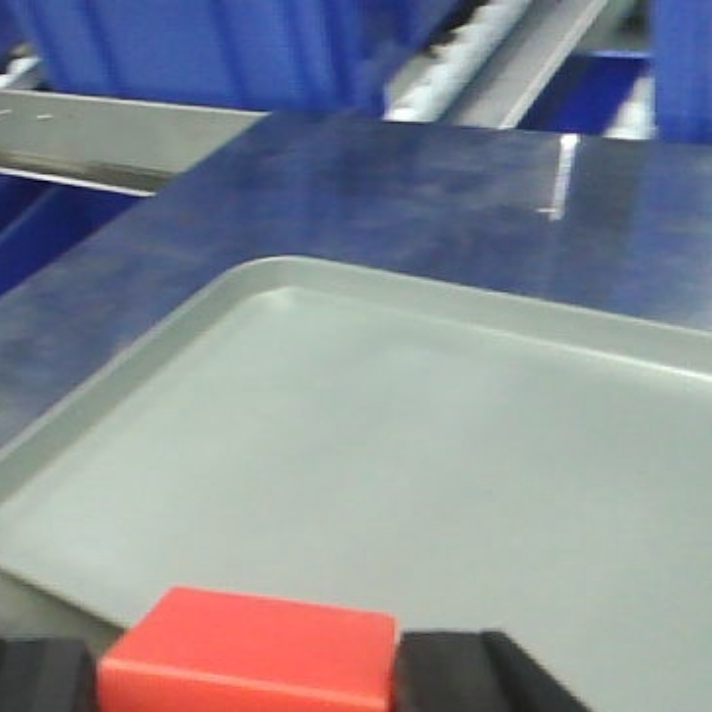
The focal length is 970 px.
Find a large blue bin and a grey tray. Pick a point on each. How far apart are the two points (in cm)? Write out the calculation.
Large blue bin: at (244, 53), depth ~ 67.1 cm
Grey tray: at (636, 495), depth ~ 35.3 cm
Gap in the image plane ~ 32.0 cm
Depth gap = 67.1 - 35.3 = 31.8 cm
Total distance = sqrt(gap in the image plane**2 + depth gap**2) = sqrt(32.0**2 + 31.8**2) = 45.1 cm
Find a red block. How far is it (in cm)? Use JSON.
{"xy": [244, 705], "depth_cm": 10.3}
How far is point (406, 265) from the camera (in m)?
0.513
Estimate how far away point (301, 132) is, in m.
0.654
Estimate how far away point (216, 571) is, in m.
0.373
